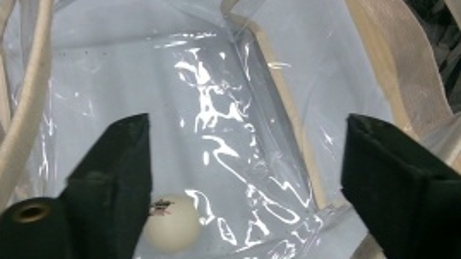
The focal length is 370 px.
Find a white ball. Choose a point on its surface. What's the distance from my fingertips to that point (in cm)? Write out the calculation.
Where the fingertips would meet: at (246, 141), depth ≈ 11.2 cm
White ball: at (170, 232), depth ≈ 27.6 cm
Ahead = object depth - fingertip depth = 27.6 - 11.2 = 16.4 cm
Right of the fingertips ≈ -4.3 cm
Down from the fingertips ≈ 7.7 cm
Distance = √(ahead² + right² + down²) = √(16.4² + (-4.3)² + 7.7²) = 18.6 cm
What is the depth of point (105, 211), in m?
0.069
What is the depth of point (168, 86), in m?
0.340
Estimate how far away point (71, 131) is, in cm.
30.2
